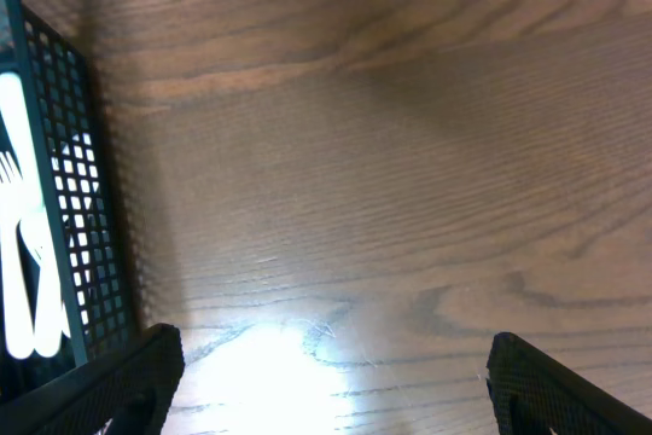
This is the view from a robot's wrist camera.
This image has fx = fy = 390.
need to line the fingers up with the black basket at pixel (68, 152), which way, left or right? left
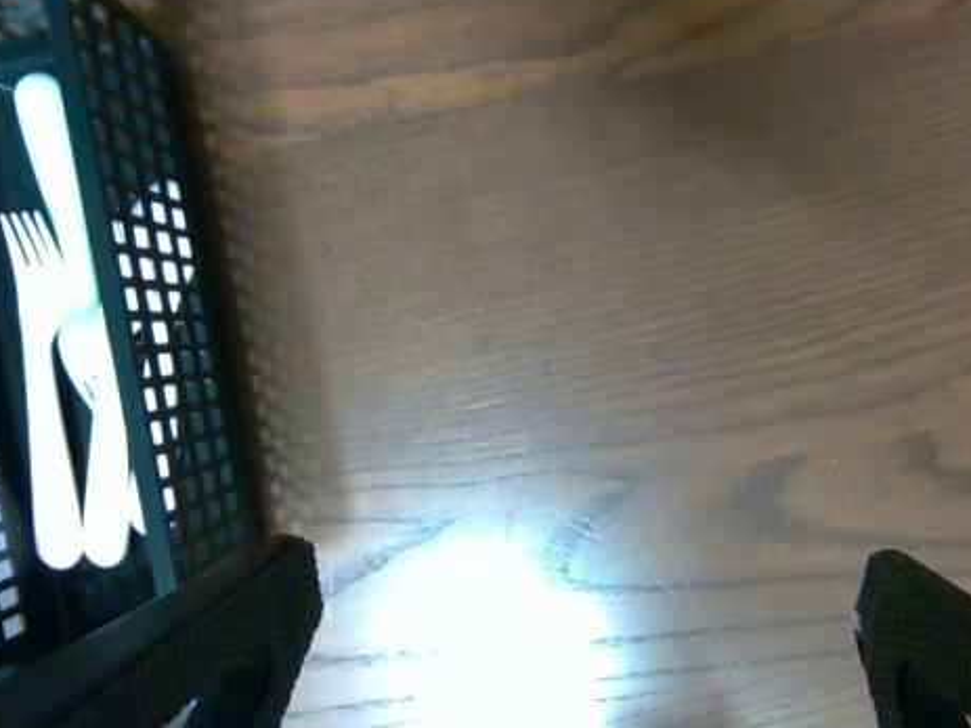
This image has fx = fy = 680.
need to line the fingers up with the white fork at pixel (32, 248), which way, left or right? left
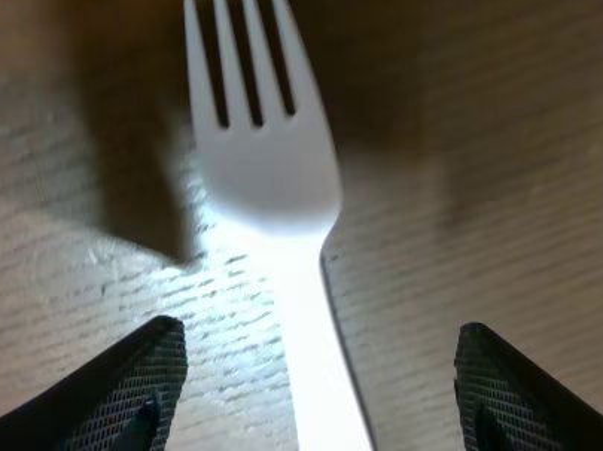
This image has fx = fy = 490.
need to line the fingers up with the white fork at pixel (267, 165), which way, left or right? left
